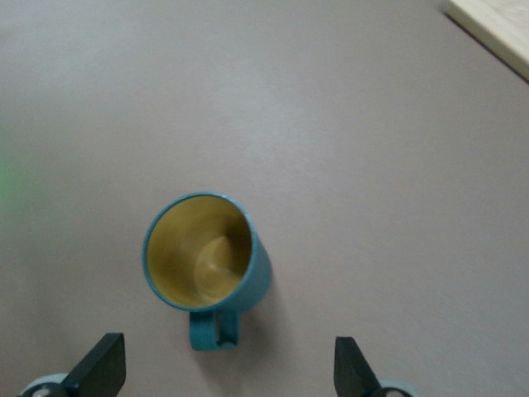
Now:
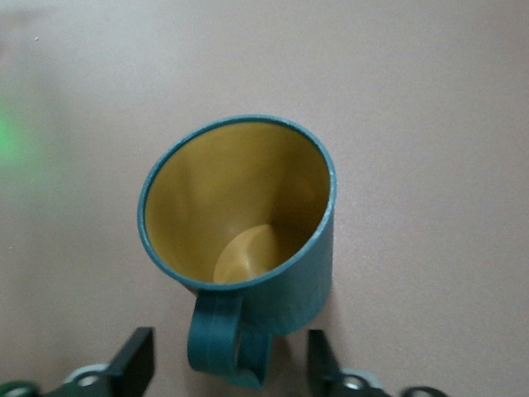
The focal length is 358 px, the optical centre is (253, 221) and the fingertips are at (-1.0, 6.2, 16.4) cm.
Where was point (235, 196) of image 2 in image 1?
[197, 229]
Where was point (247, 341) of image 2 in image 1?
[222, 320]
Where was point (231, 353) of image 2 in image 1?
[215, 339]
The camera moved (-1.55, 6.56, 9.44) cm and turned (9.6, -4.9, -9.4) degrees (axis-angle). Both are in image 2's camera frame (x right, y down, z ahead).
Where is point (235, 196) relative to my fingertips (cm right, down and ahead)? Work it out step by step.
Match in image 1: (197, 229)
Lens distortion: small
With the camera's turn undone = (197, 229) rotated by (-9.6, 4.9, 9.4) degrees = (222, 282)
Shift in y = 282 - 196 = 86 px
Pixels from centre = 282 - 221 = 61 px
Depth = (focal length × move down - pixels from centre × move ahead) / shift = (358 × 6.56 - 61 × 9.44) / 86 = (2348.48 - 575.84) / 86 = 1772.64 / 86 = 20.6 cm
Right of the camera = (x - centre x) × depth / focal length = (235 - 253) × 20.6 / 358 = -1.0 cm
Down from the camera = (y - centre y) × depth / focal length = (196 - 221) × 20.6 / 358 = -1.4 cm
From the fingertips = (right, down, depth) - fingertips = (-1.0, -1.4, 20.6) - (-1.0, 6.2, 16.4) = (0.0, -7.6, 4.2) cm
If I closed now, would that point be between the fingertips? no
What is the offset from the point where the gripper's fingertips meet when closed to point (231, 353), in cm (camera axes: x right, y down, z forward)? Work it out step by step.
Match in image 1: (215, 339)
Lens distortion: small
With the camera's turn undone = (215, 339) rotated by (-9.6, 4.9, 9.4) degrees = (219, 403)
Shift in y = 403 - 353 = 50 px
Pixels from centre = 403 - 221 = 182 px
Depth = (focal length × move down - pixels from centre × move ahead) / shift = (358 × 6.56 - 182 × 9.44) / 50 = (2348.48 - 1718.08) / 50 = 630.4 / 50 = 12.6 cm
Right of the camera = (x - centre x) × depth / focal length = (231 - 253) × 12.6 / 358 = -0.8 cm
Down from the camera = (y - centre y) × depth / focal length = (353 - 221) × 12.6 / 358 = 4.6 cm
From the fingertips = (right, down, depth) - fingertips = (-0.8, 4.6, 12.6) - (-1.0, 6.2, 16.4) = (0.2, -1.6, -3.8) cm
If I closed now, would that point be between the fingertips? no
